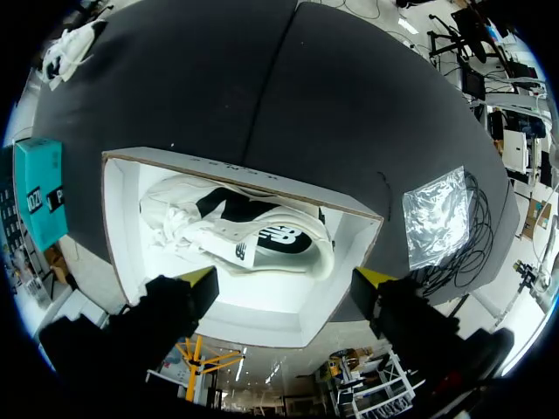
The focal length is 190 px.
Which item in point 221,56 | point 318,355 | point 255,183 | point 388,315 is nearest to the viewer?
point 388,315

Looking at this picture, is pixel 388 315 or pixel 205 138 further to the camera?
pixel 205 138

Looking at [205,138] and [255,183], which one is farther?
[205,138]

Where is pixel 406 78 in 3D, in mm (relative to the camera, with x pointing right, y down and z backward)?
(246, -252, -234)

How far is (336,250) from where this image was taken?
296mm

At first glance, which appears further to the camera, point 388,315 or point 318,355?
point 318,355

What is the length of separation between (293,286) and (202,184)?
0.258 metres

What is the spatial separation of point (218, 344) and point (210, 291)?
7.261 ft

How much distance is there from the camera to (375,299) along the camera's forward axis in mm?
74

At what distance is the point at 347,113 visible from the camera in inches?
10.02

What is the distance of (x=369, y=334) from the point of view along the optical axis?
1.786 metres

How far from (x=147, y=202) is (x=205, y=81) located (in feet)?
0.671

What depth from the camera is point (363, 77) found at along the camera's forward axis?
23.5cm

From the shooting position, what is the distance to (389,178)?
0.961ft

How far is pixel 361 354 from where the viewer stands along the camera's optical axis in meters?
1.765

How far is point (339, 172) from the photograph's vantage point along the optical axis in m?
0.283

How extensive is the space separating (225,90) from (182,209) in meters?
0.186

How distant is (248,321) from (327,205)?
11.54 inches

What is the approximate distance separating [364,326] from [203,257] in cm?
228.7

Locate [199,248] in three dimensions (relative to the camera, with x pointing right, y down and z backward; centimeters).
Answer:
(-9.7, 5.0, -19.6)

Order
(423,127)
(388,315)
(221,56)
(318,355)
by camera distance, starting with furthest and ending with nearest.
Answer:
1. (318,355)
2. (423,127)
3. (221,56)
4. (388,315)

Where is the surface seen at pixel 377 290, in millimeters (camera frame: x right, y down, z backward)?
(45, 40, -73)

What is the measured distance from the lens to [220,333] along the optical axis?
0.266 m
